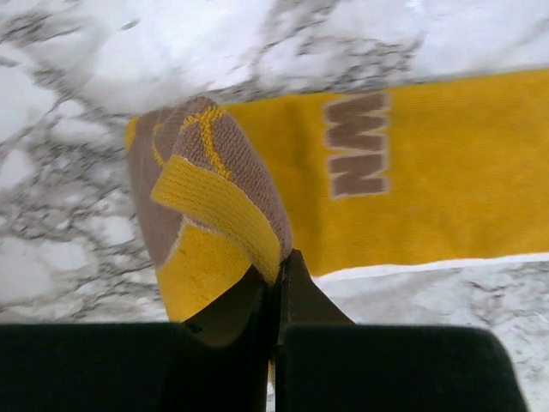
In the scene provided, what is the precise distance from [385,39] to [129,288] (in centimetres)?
23.9

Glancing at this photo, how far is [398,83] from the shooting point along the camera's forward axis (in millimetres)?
217

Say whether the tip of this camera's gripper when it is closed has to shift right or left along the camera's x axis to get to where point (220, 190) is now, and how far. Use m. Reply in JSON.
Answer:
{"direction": "left", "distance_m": 0.018}

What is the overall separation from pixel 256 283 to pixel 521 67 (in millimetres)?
212

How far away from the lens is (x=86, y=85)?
8.90 inches

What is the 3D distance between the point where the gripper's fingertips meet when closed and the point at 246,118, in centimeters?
10.6

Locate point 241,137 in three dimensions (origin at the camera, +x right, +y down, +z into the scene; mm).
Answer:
(-10, -21, 118)

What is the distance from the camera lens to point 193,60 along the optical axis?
21.8 cm

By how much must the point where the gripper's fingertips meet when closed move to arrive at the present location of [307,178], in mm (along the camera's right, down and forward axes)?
(19, -38, 87)

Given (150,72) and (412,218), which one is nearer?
(150,72)

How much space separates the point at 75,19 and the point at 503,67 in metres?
0.25

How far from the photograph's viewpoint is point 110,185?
0.813ft

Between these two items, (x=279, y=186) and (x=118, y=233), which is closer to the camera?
(x=279, y=186)

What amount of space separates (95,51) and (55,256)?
5.62 inches

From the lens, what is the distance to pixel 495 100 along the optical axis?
0.22m

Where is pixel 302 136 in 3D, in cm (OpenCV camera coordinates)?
(1.7, -4.2, 22.7)

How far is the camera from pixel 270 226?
120 millimetres

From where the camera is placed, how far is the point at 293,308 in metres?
0.09

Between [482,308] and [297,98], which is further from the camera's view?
[482,308]

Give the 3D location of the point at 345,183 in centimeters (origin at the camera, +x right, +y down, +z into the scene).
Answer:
(4.6, -1.5, 23.8)

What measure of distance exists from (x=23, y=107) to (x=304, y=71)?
0.560 ft

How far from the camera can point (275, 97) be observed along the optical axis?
22.3 centimetres

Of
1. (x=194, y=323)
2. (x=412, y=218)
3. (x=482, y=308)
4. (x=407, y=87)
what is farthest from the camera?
(x=482, y=308)

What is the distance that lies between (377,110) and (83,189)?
19.4cm

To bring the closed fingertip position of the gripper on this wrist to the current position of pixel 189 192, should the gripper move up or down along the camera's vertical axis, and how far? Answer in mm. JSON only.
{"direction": "up", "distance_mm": 24}

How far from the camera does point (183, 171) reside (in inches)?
4.30

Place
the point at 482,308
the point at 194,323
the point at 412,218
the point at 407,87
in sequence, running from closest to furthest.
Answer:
the point at 194,323 < the point at 407,87 < the point at 412,218 < the point at 482,308
